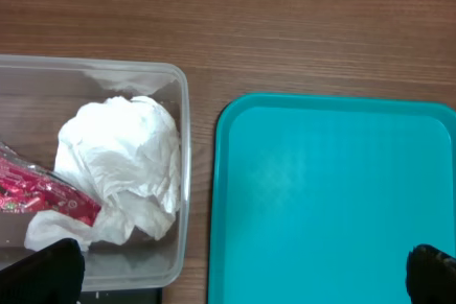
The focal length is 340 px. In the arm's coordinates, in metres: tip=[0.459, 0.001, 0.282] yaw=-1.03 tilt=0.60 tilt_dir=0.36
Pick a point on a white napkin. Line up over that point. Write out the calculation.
White napkin: at (118, 148)
Going straight down, the gripper lands at: (213, 203)
Offset right in the picture ≈ -0.099 m
Offset up in the picture ≈ 0.055 m
Picture right, in the arm's axes = (cos(yaw), sin(yaw)) = (cos(-1.03), sin(-1.03)) = (0.515, -0.857)
Picture up, in the arm's axes = (-sin(yaw), cos(yaw)) = (0.857, 0.515)
Move = offset right × picture right + offset up × picture up = -0.099 × (0.515, -0.857) + 0.055 × (0.857, 0.515) = (-0.004, 0.113) m
New position = tip + move = (0.459, 0.001) + (-0.004, 0.113) = (0.455, 0.114) m
Length of the move = √((-0.004)² + 0.113²) = 0.113 m
Already lined up (within 0.02 m)? 0.113 ≥ 0.02, so no
